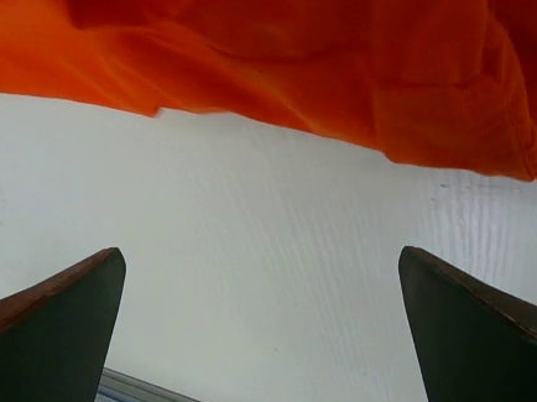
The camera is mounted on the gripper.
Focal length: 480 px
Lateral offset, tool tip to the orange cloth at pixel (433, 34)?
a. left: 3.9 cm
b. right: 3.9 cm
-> b
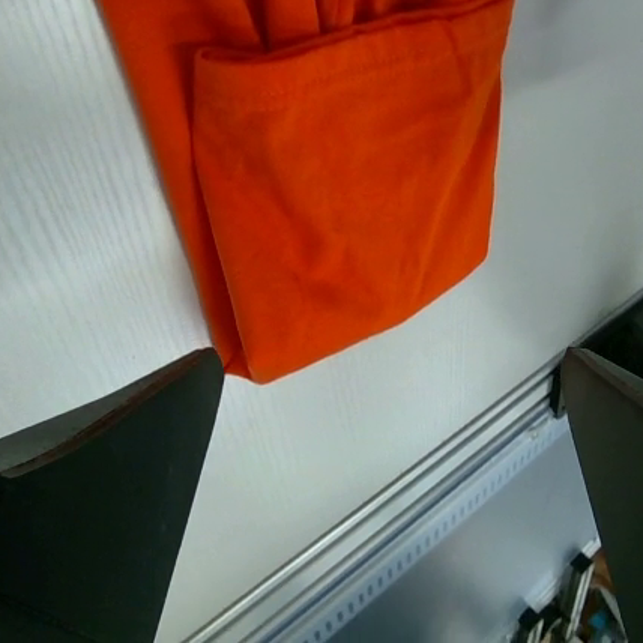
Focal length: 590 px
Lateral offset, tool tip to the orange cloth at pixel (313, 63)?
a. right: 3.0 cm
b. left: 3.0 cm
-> b
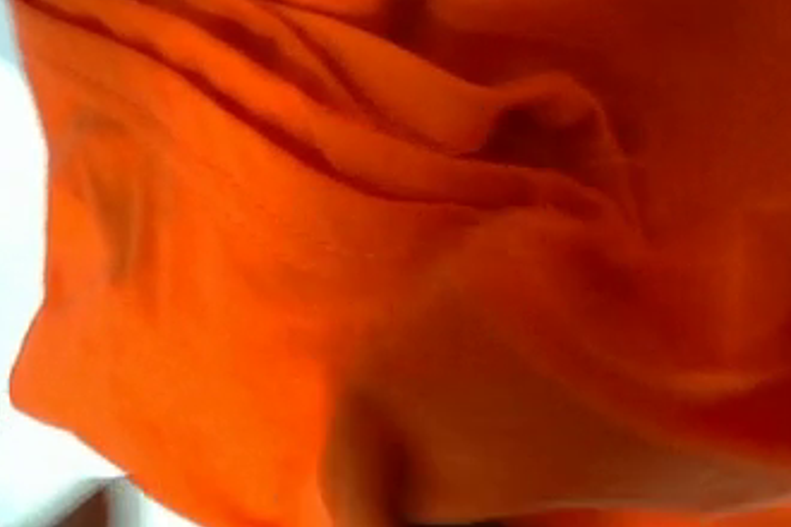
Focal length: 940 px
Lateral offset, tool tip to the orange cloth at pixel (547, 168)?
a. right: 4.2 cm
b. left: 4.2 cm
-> a
